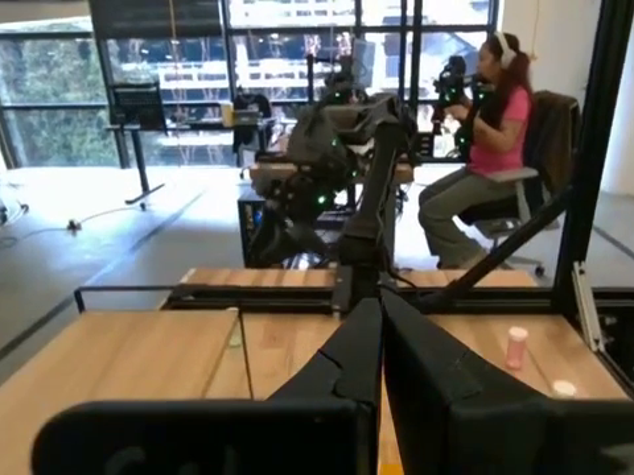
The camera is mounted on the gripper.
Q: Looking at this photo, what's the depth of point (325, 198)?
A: It's 613 millimeters away.
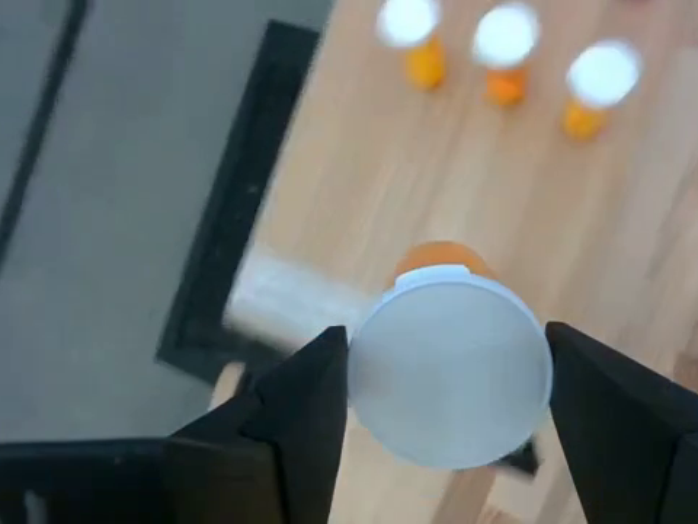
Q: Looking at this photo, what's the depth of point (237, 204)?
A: It's 790 millimeters away.
